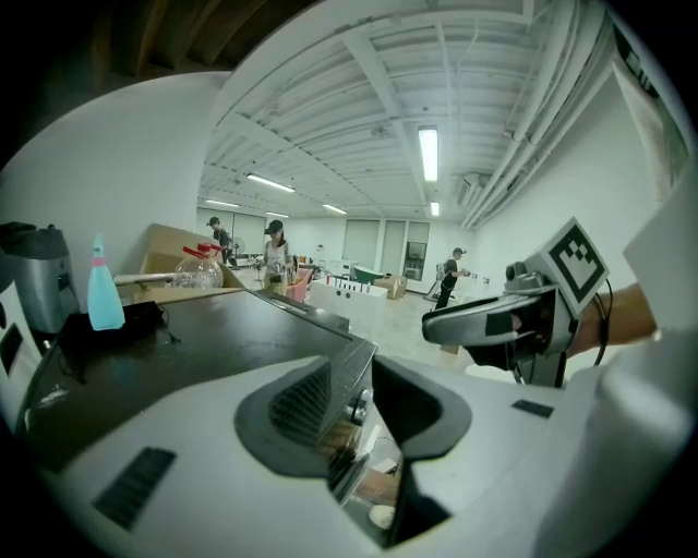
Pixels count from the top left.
1. Say whether the surface at (212, 344) is located less than 0.15 m from the camera that shot this.
1) Yes
2) No
2)
2. What's the as-the-crow-flies distance from the surface at (414, 250) to the surface at (212, 344)?
1) 1.15 m
2) 2.50 m
3) 5.43 m
4) 0.53 m
3)
3. Is the surface at (232, 196) farther from the camera than the surface at (341, 378)?
1) Yes
2) No
1)
4. How far from the camera would you say the surface at (273, 296) is?
1) 0.76 m
2) 1.39 m
2)
5. Seen from the camera, which is farther off, the surface at (414, 250) or the surface at (445, 209)?
1) the surface at (445, 209)
2) the surface at (414, 250)
2)
6. What's the camera depth reading for the surface at (354, 254)?
1) 1.66 m
2) 5.30 m
3) 2.96 m
4) 0.93 m
2)
7. I'd like to know the distance between the surface at (232, 196) and the surface at (273, 296).
1) 10.50 m
2) 5.15 m
2)
